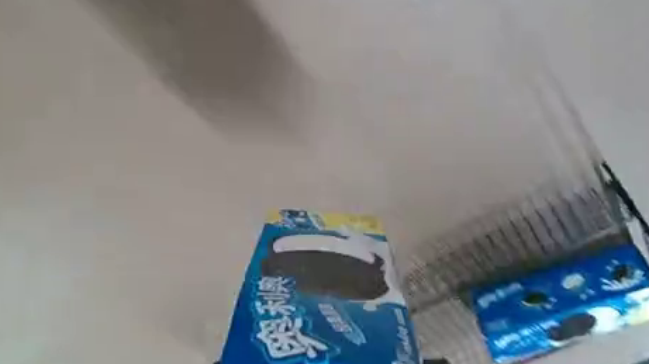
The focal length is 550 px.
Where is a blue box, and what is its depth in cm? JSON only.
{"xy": [606, 291], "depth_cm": 51.8}
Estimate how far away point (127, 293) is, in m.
0.514
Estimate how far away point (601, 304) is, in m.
0.515
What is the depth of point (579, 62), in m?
0.400
